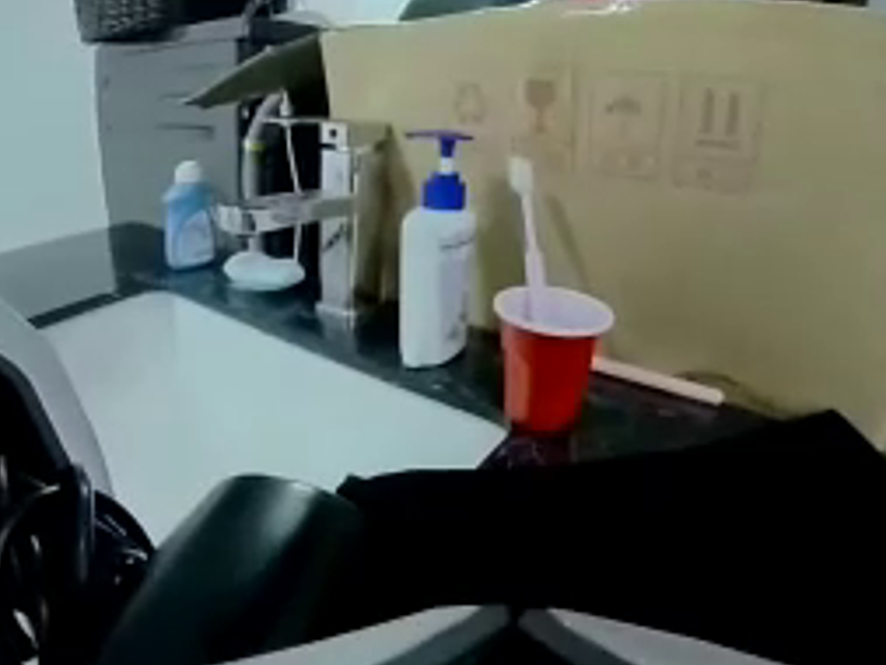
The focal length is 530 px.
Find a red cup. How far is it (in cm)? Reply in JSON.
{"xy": [551, 390], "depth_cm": 32.4}
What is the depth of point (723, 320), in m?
0.364
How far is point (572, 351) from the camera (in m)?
0.310
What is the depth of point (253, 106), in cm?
69.3
